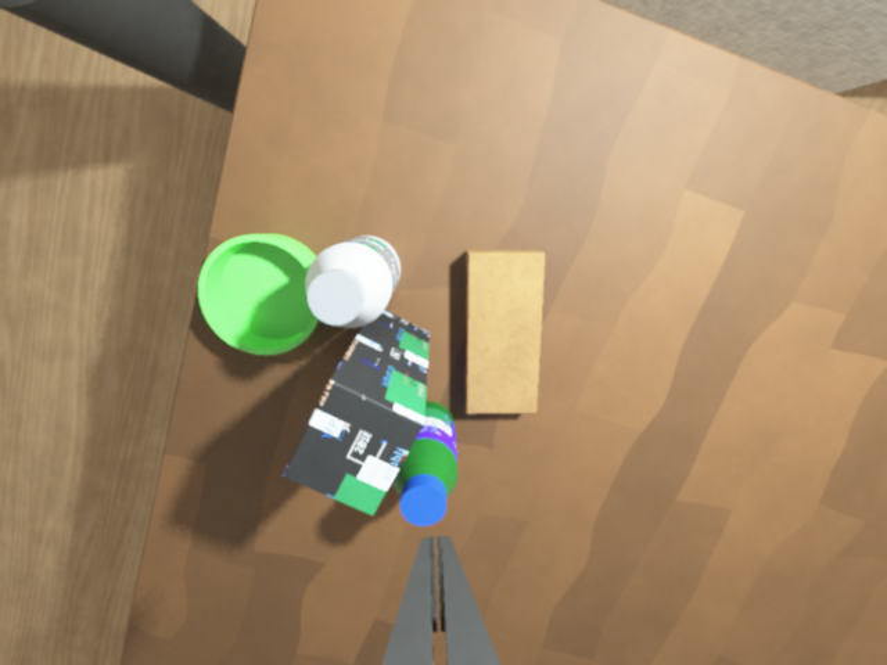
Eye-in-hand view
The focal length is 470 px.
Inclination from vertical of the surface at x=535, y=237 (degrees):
90
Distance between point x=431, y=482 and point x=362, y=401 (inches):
4.3
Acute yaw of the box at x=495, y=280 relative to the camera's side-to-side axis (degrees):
90
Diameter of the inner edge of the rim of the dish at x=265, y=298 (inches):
3.3
